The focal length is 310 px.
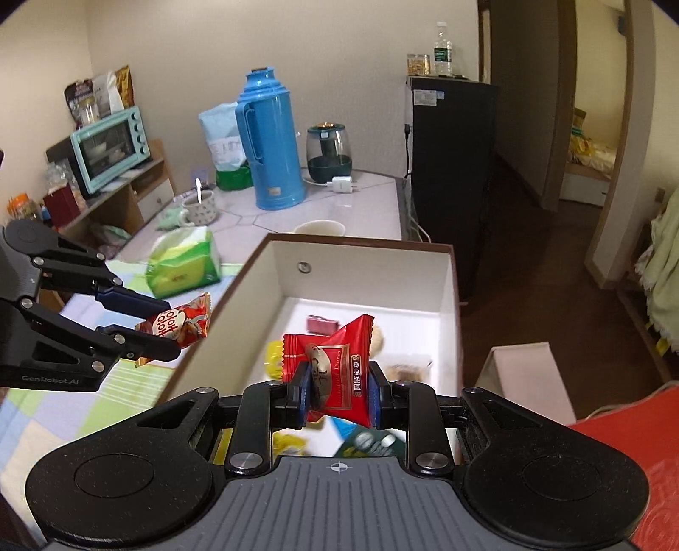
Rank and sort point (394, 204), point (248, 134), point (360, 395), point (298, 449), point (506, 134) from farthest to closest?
point (506, 134), point (394, 204), point (248, 134), point (298, 449), point (360, 395)

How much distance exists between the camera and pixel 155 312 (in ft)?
0.67

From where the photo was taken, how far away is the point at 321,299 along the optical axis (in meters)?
0.48

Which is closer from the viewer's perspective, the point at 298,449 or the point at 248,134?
the point at 298,449

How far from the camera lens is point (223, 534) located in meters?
0.04

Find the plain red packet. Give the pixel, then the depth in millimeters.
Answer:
(336, 359), 134 millimeters

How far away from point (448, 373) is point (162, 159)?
161.4 centimetres

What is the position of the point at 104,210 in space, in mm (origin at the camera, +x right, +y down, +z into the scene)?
(-1124, -397, 1183)

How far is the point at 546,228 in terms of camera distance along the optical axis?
1.99m

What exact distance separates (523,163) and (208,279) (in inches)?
119.91

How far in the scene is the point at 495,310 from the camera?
4.698ft

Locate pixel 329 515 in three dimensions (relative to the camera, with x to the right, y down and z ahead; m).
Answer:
(-0.001, 0.035, 0.041)

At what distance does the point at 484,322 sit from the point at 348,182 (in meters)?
0.99

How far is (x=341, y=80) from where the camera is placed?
1.06m

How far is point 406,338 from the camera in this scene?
1.358 feet

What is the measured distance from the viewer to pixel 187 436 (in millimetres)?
60

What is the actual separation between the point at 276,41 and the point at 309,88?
259 mm

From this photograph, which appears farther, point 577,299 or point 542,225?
point 542,225
